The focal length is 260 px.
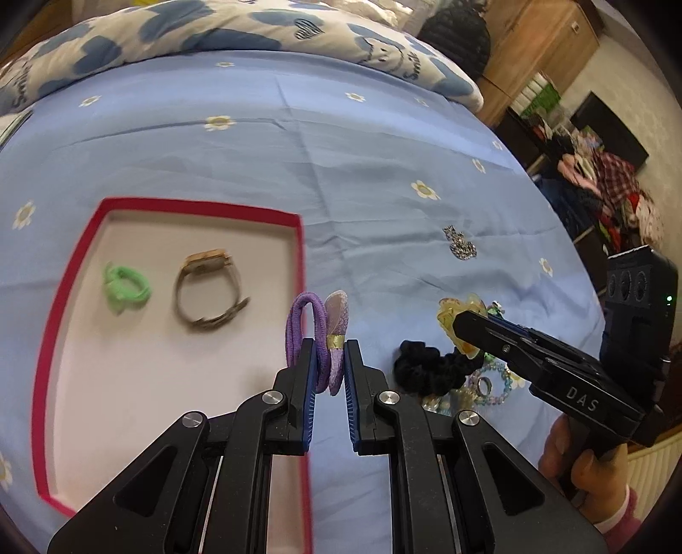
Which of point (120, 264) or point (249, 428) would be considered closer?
point (249, 428)

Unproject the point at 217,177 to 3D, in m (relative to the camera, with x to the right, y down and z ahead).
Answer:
(-0.126, -0.116, 0.262)

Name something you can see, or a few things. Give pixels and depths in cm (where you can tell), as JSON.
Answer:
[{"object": "bed sheet", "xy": [384, 171], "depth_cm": 36.0}, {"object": "red tray", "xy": [64, 298]}]

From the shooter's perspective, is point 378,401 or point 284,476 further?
point 284,476

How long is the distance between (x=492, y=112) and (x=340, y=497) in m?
2.341

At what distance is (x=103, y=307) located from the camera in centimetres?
16.0

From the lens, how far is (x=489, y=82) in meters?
1.359

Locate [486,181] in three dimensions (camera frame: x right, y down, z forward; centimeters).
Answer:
(36.4, -22.9, 49.8)

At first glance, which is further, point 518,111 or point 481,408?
point 518,111

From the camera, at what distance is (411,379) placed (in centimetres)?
19.4

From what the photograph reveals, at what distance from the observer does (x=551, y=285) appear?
0.386 metres

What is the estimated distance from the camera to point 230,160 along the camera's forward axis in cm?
27.9

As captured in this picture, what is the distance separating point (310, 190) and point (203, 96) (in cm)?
29.1

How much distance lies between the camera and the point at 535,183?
1.364 metres

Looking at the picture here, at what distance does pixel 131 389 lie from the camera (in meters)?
0.141

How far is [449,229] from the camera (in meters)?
0.348

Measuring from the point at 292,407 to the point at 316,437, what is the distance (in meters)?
0.117

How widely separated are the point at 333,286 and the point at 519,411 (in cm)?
26.9
